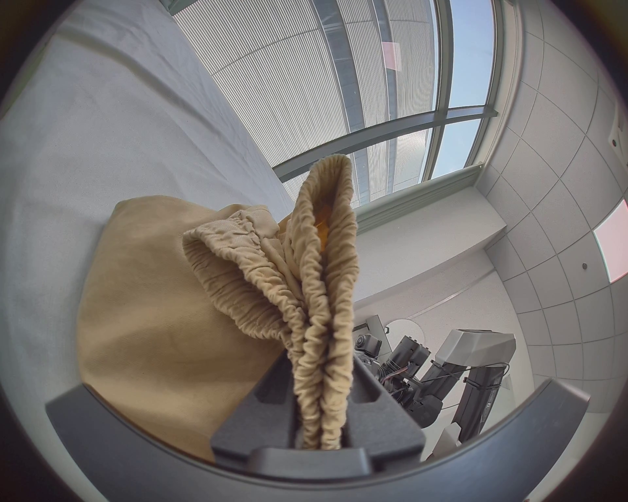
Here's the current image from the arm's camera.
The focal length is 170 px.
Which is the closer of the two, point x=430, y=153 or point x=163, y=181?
point x=163, y=181
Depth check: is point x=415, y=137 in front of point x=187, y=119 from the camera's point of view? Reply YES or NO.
NO
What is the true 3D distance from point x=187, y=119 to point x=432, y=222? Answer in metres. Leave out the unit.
2.42
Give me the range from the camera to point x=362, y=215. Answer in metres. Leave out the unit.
1.78
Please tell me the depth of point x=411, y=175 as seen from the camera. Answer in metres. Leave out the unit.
1.68
